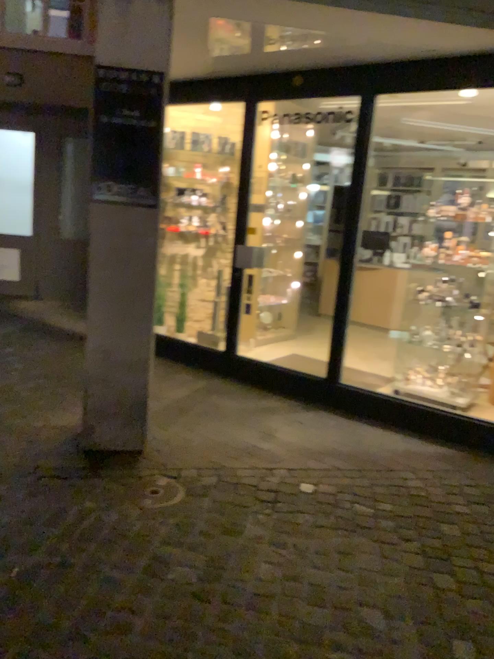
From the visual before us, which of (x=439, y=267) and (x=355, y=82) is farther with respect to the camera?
(x=439, y=267)

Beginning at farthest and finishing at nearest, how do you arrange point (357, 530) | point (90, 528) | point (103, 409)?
point (103, 409) > point (357, 530) > point (90, 528)

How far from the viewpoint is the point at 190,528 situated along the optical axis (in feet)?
7.82

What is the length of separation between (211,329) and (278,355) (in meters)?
0.76

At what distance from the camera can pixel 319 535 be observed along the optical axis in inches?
94.8

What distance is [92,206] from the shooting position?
9.36ft

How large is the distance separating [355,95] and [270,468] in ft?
8.45

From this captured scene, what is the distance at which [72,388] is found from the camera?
12.9 feet

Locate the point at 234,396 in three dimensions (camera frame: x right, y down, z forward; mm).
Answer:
(-88, 547, 4074)

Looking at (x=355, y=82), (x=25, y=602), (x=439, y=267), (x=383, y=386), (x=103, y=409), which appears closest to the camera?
(x=25, y=602)

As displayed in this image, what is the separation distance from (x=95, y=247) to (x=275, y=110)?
205 cm

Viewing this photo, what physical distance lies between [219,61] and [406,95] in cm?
134

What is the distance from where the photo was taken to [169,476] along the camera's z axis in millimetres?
2812

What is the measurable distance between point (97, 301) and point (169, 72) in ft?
7.29

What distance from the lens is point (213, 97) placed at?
439cm

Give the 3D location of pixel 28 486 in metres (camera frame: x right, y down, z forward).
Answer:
(-1.03, 0.78, 2.61)

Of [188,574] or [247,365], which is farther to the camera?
[247,365]

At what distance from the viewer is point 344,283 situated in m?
3.98

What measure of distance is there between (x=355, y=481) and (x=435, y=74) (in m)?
2.54

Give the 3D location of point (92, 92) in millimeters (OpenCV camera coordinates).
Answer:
(-768, -1149, 2762)

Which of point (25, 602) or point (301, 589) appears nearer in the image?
point (25, 602)

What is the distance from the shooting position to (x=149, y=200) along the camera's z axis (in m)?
2.86

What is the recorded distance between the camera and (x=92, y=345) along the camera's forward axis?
2994 mm
